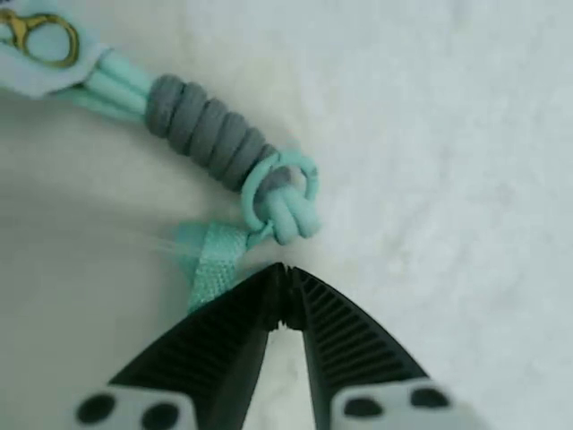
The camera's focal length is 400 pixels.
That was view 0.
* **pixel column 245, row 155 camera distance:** 0.12m
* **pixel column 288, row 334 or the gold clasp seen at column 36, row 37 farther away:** pixel column 288, row 334
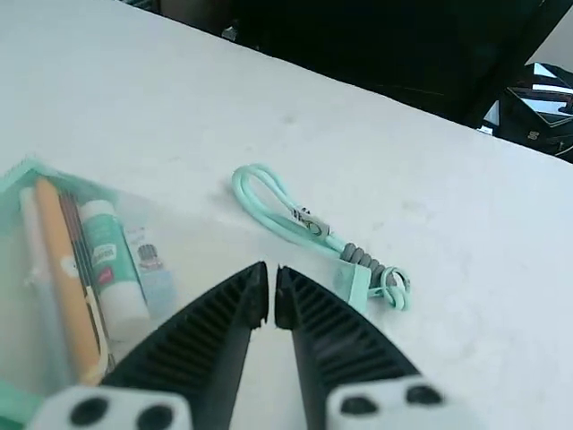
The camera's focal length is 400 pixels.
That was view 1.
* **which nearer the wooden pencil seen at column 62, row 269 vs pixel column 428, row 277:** the wooden pencil seen at column 62, row 269
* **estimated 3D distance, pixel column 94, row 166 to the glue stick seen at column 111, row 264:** 0.11m
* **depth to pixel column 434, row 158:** 0.40m
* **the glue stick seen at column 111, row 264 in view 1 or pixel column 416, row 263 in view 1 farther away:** pixel column 416, row 263 in view 1
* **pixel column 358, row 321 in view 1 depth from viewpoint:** 0.11m
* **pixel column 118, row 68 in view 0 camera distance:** 0.11m
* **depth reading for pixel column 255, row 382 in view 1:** 0.21m
